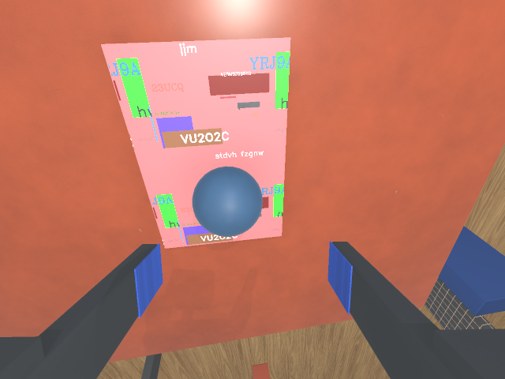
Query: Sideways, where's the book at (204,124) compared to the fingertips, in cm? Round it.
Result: 4 cm to the left.
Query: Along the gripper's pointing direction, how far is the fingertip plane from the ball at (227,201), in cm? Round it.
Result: 7 cm.
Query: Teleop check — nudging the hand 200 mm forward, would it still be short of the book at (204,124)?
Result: No.
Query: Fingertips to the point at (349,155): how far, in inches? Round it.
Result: 8 in.
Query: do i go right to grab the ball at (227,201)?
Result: No.
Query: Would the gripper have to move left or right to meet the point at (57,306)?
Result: Left.
